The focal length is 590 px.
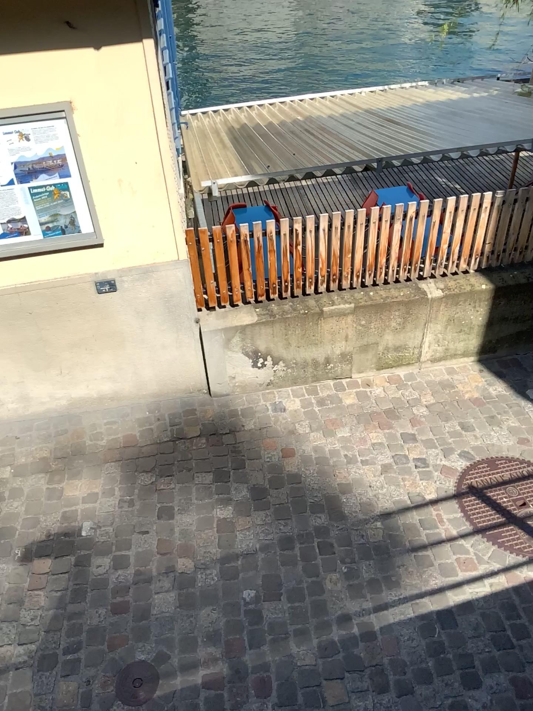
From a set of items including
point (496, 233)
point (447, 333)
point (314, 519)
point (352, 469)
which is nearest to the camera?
point (314, 519)

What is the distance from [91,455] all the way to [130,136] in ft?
6.22

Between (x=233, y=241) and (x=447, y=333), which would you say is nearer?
(x=233, y=241)

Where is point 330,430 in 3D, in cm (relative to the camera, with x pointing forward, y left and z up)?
(388, -41, -51)

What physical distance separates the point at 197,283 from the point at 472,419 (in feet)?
6.67

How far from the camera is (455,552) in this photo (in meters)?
3.11

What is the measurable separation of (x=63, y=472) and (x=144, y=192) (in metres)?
1.72

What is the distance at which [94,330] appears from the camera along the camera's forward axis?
3570 mm

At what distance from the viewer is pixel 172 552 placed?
123 inches

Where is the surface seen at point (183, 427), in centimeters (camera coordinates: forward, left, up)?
(385, 55, -48)

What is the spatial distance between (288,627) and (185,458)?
1.24 meters

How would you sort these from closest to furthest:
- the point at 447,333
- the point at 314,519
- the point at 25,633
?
the point at 25,633
the point at 314,519
the point at 447,333

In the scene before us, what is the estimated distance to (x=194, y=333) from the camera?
3.72 meters

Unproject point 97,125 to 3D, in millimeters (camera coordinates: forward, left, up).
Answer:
(2904, 838, 1123)

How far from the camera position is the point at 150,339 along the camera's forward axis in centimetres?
370

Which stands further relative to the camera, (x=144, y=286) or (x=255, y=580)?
(x=144, y=286)

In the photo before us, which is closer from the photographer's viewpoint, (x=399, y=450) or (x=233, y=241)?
(x=233, y=241)

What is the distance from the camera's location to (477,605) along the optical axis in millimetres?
2867

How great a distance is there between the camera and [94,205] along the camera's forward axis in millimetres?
3127

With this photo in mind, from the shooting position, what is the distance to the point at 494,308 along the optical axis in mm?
4141

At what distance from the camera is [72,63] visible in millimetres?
2729

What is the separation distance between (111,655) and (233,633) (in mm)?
558

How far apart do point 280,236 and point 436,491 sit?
5.75 feet
